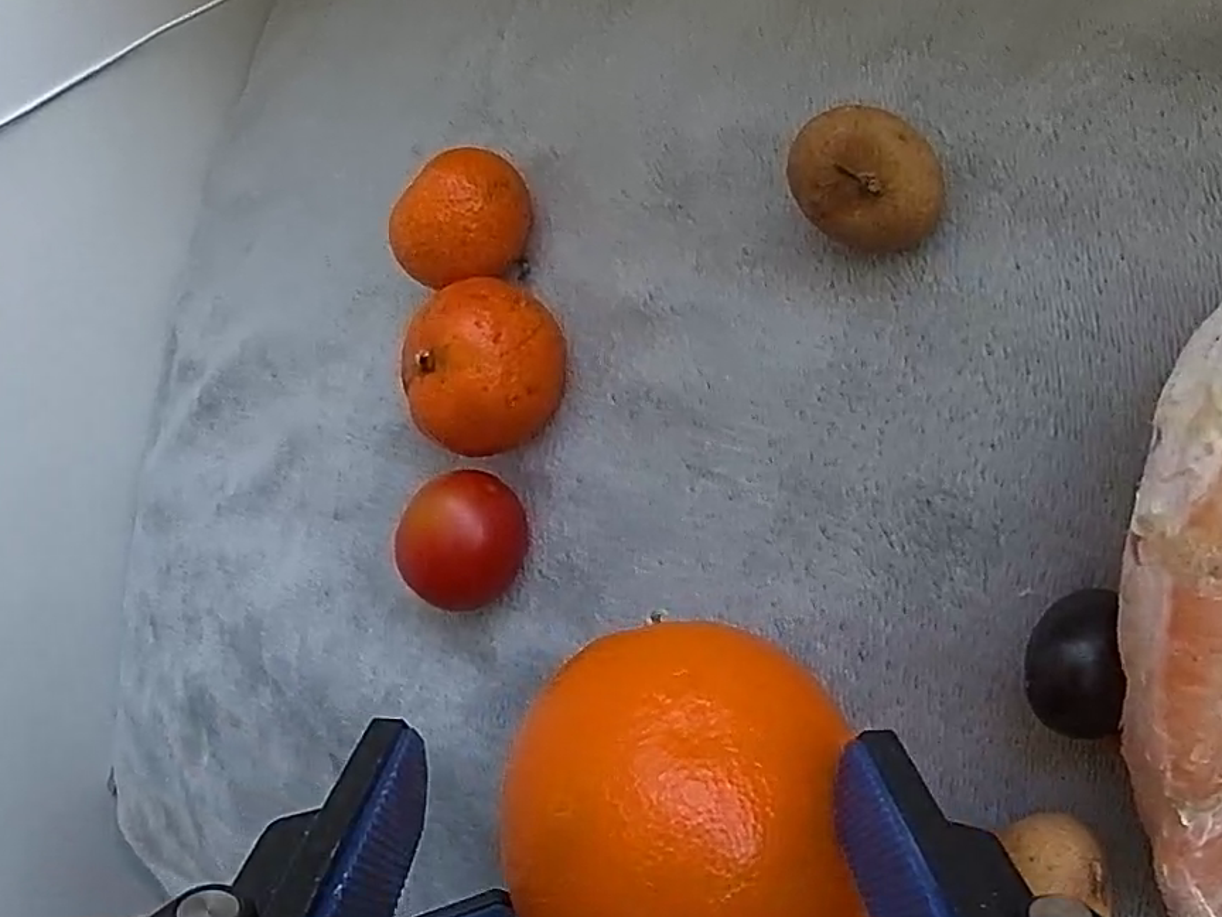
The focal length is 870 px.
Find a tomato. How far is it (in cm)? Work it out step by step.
Pixel: (461, 538)
Endpoints: (430, 605), (494, 476)
Span in pixels = sqrt((494 - 430)**2 + (605 - 476)**2) = 144 px
Physical span ~ 3.4 cm
Distance = focal length * physical span / span in pixels = 870 * 3.4 / 144 = 20.5 cm
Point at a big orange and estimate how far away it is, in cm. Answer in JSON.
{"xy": [681, 832], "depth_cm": 11.7}
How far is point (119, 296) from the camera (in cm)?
32.3
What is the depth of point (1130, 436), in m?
0.128
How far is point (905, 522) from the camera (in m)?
0.152
